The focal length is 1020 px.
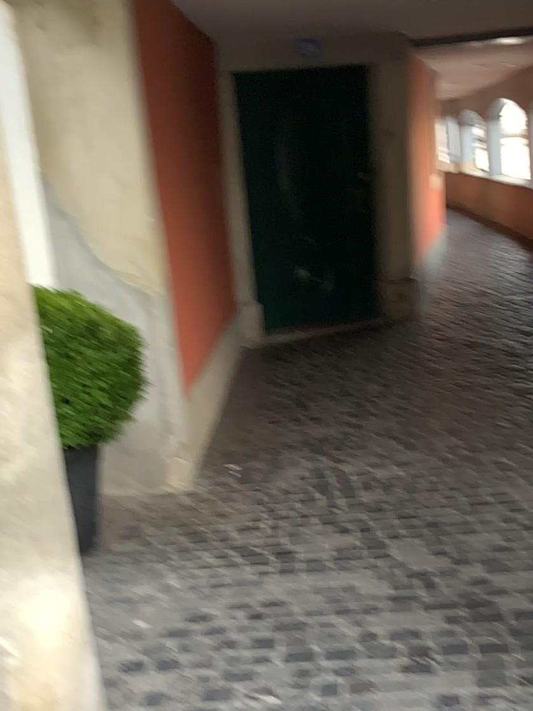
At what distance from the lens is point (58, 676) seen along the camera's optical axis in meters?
2.47

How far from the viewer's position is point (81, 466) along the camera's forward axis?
3679 mm

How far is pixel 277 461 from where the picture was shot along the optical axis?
186 inches

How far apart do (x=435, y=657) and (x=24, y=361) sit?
141 cm

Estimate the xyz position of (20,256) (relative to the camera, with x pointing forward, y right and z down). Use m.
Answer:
(2.39, -0.56, -0.22)

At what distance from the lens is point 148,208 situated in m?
4.28

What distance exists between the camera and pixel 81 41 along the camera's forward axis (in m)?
4.16

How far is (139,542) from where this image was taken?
12.7 ft

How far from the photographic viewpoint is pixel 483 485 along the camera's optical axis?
4.19 meters

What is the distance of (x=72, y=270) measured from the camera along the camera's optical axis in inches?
169

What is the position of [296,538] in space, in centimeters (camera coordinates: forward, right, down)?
(381, 11, 69)

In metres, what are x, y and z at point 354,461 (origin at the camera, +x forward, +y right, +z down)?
(4.62, 0.40, 0.48)

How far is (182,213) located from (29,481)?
2.61m

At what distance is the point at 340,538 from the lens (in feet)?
12.4
